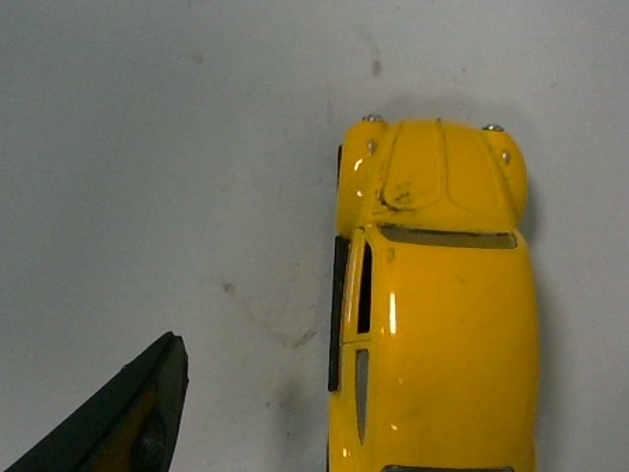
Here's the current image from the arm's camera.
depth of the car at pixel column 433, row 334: 11 cm
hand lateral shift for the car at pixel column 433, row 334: 1 cm right
